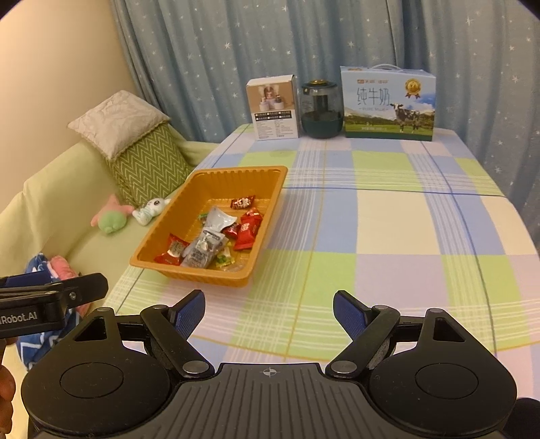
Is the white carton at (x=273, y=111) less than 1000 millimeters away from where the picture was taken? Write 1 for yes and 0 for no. 1
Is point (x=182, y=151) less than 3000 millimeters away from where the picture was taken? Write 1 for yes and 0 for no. 1
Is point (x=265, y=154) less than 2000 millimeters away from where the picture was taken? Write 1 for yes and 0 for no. 1
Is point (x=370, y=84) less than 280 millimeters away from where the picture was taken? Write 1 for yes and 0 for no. 0
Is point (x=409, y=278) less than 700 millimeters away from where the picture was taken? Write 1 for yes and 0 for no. 1
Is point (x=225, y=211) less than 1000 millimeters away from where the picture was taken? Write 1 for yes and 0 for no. 1
